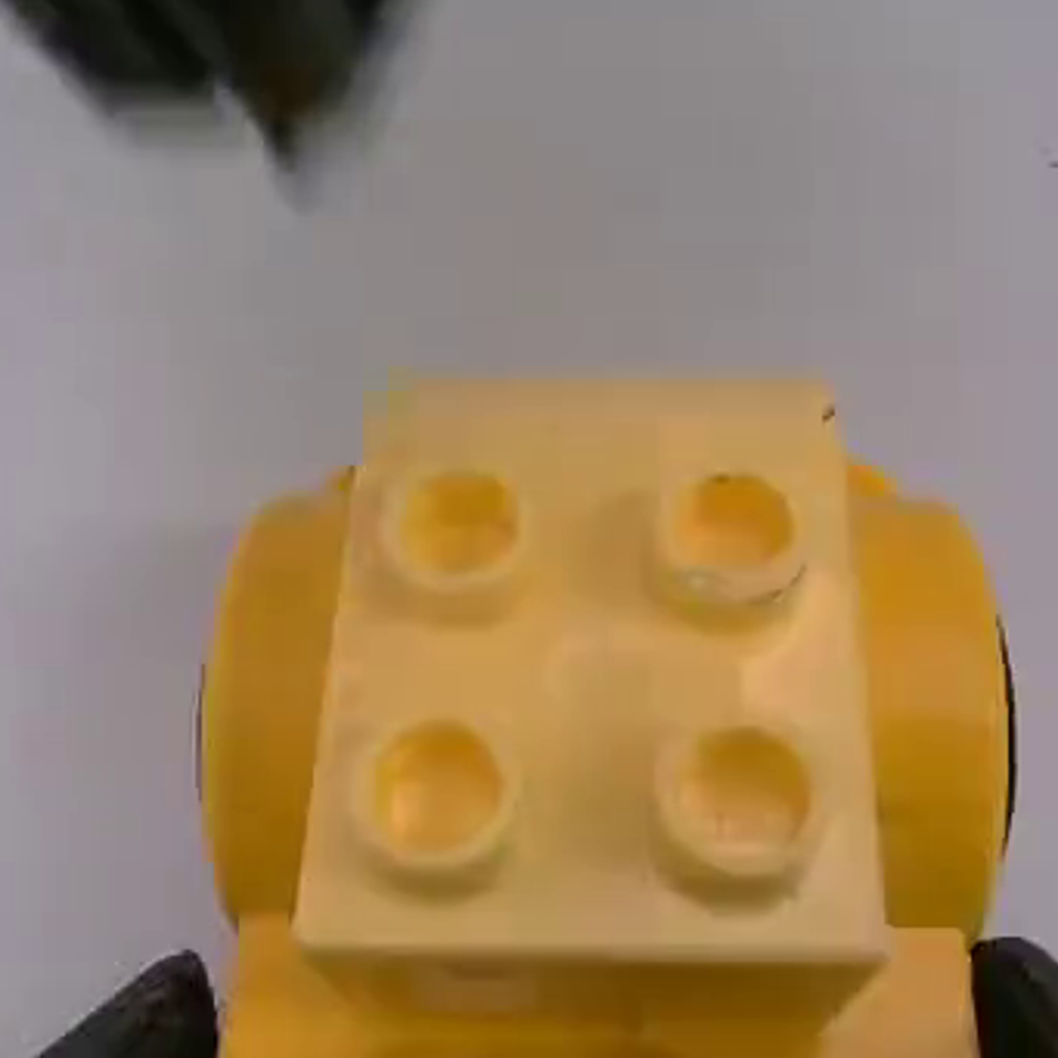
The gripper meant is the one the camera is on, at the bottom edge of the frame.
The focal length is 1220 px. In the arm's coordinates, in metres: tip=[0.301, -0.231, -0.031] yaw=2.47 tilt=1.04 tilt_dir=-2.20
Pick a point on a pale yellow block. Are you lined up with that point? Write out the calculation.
Pale yellow block: at (594, 860)
Where the gripper would land if lowered straight down: (594, 1015)
Offset right in the image ≈ 0.002 m
Offset up in the image ≈ 0.002 m
Image right, in the arm's axes = (cos(yaw), sin(yaw)) = (cos(2.47), sin(2.47)) = (-0.783, 0.622)
Image up, in the arm's axes = (-sin(yaw), cos(yaw)) = (-0.622, -0.783)
Move = offset right × image right + offset up × image up = 0.002 × (-0.783, 0.622) + 0.002 × (-0.622, -0.783) = (-0.003, 0.000) m
New position = tip + move = (0.301, -0.231) + (-0.003, 0.000) = (0.298, -0.231) m
Distance to move = √((-0.003)² + 0.000²) = 0.003 m
Lined up (within 0.02 m)? 0.003 < 0.02, so yes
